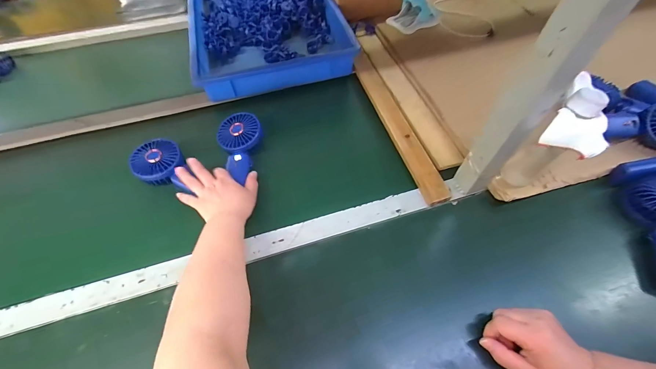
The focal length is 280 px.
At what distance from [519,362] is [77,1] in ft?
6.051

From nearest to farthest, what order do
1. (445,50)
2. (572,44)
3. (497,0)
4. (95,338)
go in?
(572,44) < (95,338) < (445,50) < (497,0)

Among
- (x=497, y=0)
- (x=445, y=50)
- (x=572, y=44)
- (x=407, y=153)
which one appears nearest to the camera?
(x=572, y=44)

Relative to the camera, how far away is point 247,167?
0.523 meters

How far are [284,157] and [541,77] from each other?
48.4 cm

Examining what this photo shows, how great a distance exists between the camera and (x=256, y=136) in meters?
0.542

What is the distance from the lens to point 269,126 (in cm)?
68.4

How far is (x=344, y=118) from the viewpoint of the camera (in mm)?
647

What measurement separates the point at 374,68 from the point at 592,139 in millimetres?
458

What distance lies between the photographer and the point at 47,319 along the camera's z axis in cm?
40.8

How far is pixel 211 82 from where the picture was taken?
1.974ft

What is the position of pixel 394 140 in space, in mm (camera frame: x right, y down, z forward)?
(134, -88, 564)

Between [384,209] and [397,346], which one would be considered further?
[397,346]

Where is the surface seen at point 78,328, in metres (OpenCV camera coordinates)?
(-0.345, 0.199, 0.391)

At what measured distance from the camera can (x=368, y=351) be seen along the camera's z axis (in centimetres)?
56.6

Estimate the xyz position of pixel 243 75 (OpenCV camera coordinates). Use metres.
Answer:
(-0.184, -0.237, 0.612)

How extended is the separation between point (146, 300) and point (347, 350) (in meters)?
0.384

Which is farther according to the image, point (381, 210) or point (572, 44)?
point (381, 210)

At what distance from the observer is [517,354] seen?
13.11 inches

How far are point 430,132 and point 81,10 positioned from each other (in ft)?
5.166

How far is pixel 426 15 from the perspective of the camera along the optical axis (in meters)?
0.777

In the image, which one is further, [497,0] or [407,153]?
[497,0]

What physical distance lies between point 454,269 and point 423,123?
1.013 ft
